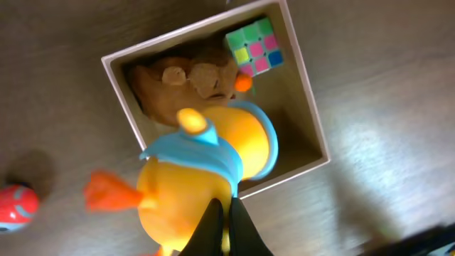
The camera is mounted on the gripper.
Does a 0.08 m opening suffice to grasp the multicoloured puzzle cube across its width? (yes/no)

Yes

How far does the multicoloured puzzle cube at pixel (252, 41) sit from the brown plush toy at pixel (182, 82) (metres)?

0.096 m

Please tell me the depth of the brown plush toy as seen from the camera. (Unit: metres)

0.247 m

